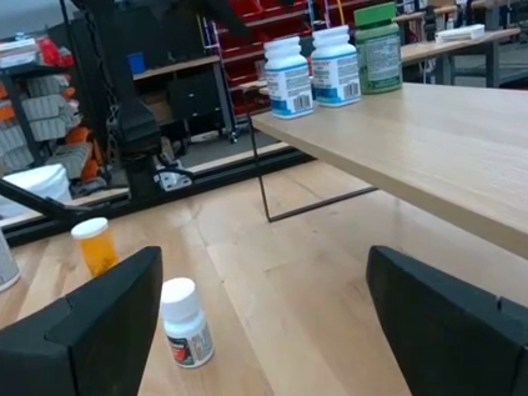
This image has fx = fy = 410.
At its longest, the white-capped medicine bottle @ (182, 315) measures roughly 0.07 meters.
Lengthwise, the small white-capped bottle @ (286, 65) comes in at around 0.08 meters.
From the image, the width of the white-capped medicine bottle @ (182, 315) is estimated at 0.03 meters.
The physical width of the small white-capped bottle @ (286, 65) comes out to 0.04 meters.
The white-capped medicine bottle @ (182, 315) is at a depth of 0.31 meters.
